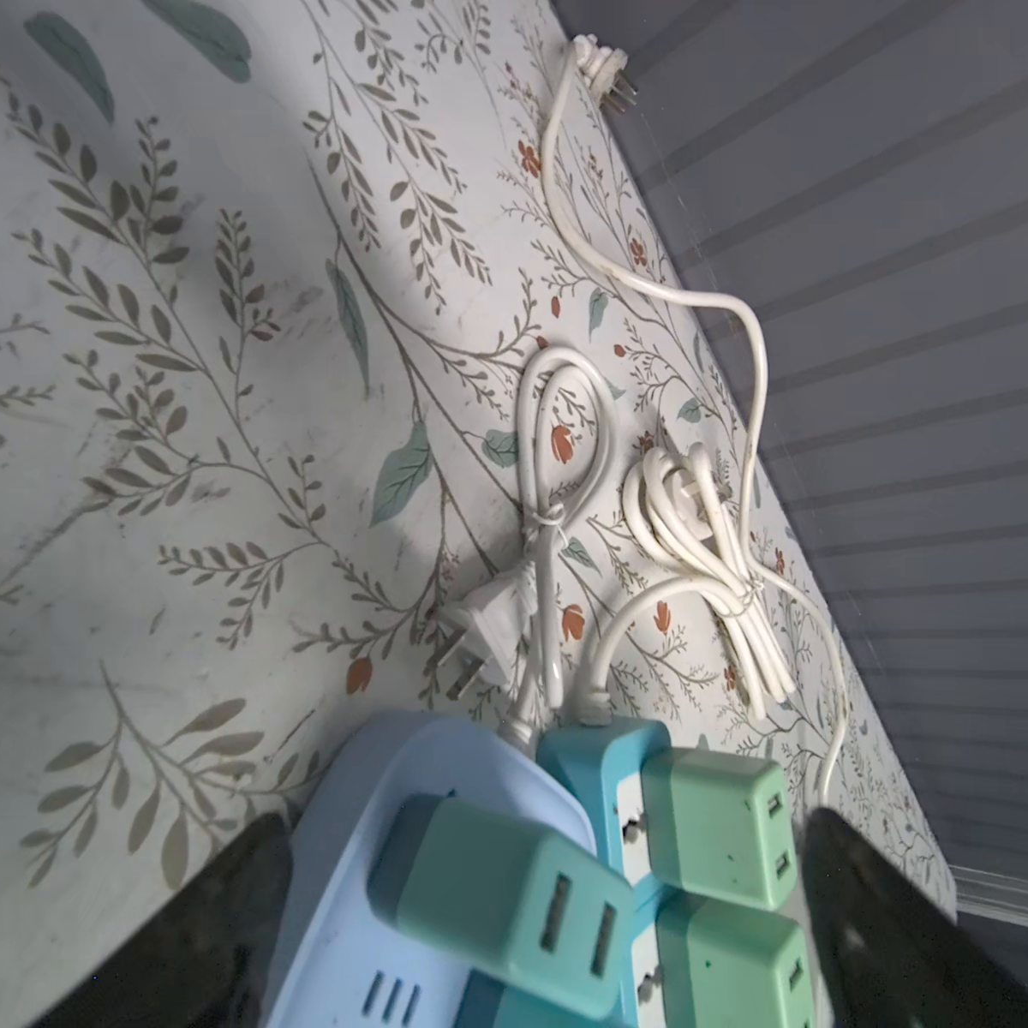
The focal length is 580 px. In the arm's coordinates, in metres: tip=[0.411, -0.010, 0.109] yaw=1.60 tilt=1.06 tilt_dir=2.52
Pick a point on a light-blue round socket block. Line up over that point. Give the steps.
Light-blue round socket block: pixel (345, 827)
Spot straight below the gripper: (331, 805)
Error right in the image ≈ 0.002 m
Error up in the image ≈ -0.005 m
Image right, in the arm's axes = (cos(yaw), sin(yaw)) = (cos(1.60), sin(1.60)) = (-0.029, 1.000)
Image up, in the arm's axes = (-sin(yaw), cos(yaw)) = (-1.000, -0.029)
Move = error right · image right + error up · image up = 0.002 · (-0.029, 1.000) + (-0.005) · (-1.000, -0.029) = (0.005, 0.002) m
Goal = tip + move = (0.411, -0.010) + (0.005, 0.002) = (0.416, -0.008) m
Distance to move = √(0.005² + 0.002²) = 0.005 m
Already lined up (within 0.02 m)? 0.005 < 0.02, so yes
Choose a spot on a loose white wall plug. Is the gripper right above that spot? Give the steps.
Loose white wall plug: pixel (495, 624)
Spot straight below the gripper: (331, 805)
Error right in the image ≈ 0.054 m
Error up in the image ≈ 0.045 m
Image right, in the arm's axes = (cos(yaw), sin(yaw)) = (cos(1.60), sin(1.60)) = (-0.029, 1.000)
Image up, in the arm's axes = (-sin(yaw), cos(yaw)) = (-1.000, -0.029)
Move = error right · image right + error up · image up = 0.054 · (-0.029, 1.000) + 0.045 · (-1.000, -0.029) = (-0.047, 0.053) m
Goal = tip + move = (0.411, -0.010) + (-0.047, 0.053) = (0.364, 0.043) m
Distance to move = √((-0.047)² + 0.053²) = 0.071 m
Lined up (within 0.02 m)? 0.071 ≥ 0.02, so no
